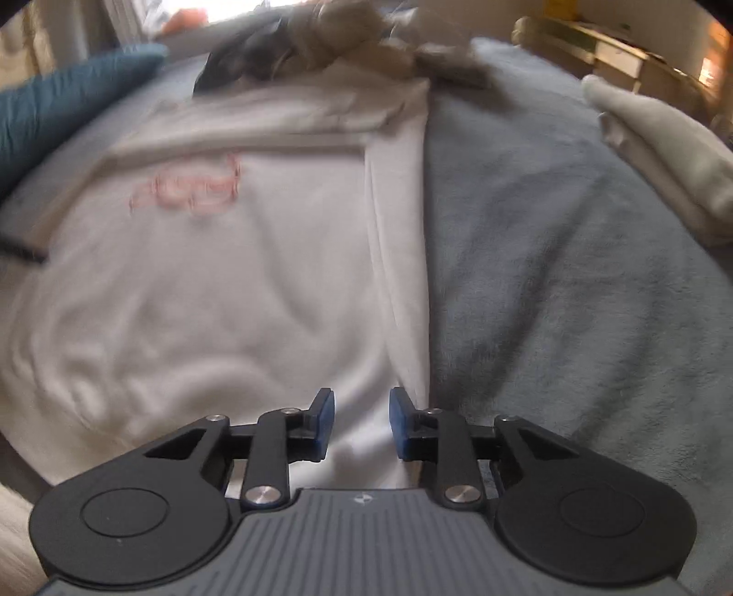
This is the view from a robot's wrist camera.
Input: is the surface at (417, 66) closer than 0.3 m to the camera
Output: no
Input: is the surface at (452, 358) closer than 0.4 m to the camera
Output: yes
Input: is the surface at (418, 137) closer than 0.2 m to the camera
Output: no
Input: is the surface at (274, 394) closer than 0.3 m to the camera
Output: yes
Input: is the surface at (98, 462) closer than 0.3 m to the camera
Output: yes
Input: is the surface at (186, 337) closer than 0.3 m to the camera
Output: yes
